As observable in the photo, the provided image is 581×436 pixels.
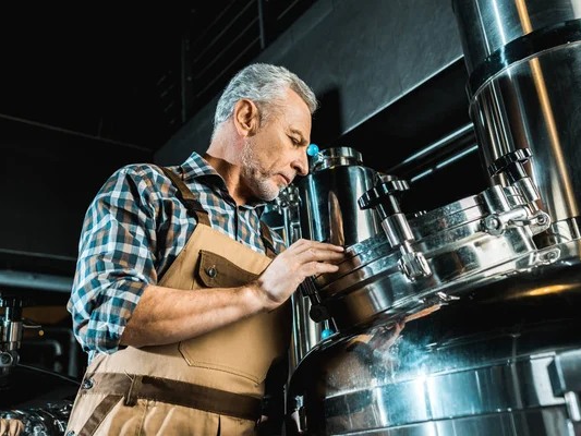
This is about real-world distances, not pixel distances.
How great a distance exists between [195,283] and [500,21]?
79 cm

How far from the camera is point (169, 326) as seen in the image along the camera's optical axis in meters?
1.14

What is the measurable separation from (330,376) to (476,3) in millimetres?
811

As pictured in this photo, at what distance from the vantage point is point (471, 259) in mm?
971

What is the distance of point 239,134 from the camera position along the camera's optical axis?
5.38 feet

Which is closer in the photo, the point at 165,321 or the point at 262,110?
the point at 165,321

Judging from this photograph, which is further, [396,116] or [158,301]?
[396,116]

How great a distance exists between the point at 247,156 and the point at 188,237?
1.21 feet

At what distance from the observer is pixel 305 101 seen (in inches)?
68.4

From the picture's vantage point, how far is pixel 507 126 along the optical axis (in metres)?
1.18

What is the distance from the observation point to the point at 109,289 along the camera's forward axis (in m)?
1.12

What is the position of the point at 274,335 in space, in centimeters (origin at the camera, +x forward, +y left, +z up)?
(137, 4, -25)

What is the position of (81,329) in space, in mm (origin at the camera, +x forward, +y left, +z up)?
(1155, 376, -201)

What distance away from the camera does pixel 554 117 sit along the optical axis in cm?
110

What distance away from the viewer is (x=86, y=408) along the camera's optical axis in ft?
3.90

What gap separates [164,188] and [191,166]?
169mm

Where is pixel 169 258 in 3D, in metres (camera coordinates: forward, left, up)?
(1.28, 0.24, -0.08)

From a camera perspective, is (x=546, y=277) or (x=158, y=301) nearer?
(x=546, y=277)

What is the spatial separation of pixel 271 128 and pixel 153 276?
1.91 ft

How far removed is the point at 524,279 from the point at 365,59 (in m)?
1.36

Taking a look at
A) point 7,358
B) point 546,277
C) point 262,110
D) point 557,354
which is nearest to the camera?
point 557,354

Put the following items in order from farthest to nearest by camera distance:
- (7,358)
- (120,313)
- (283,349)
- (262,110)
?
(7,358), (262,110), (283,349), (120,313)

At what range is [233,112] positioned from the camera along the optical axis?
169 centimetres
